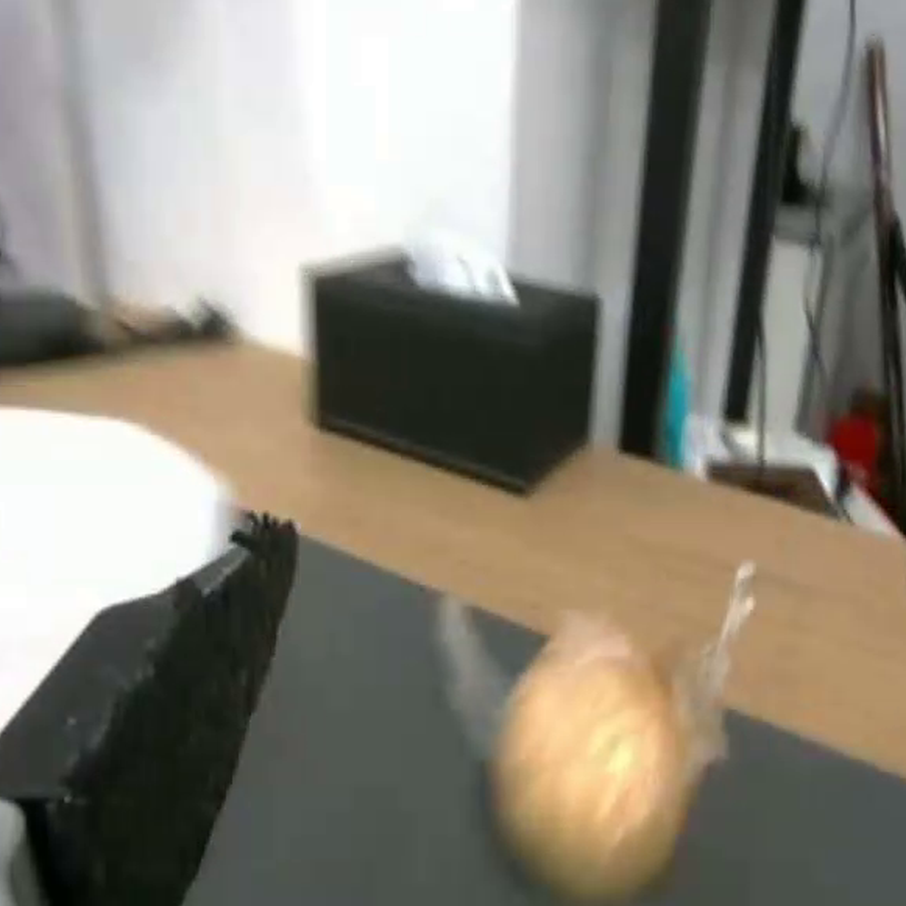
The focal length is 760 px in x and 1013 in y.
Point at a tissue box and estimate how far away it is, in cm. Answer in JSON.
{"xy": [449, 375], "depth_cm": 56.3}
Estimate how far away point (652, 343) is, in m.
0.76
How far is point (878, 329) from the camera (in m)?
2.52
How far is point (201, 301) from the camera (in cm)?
82.3
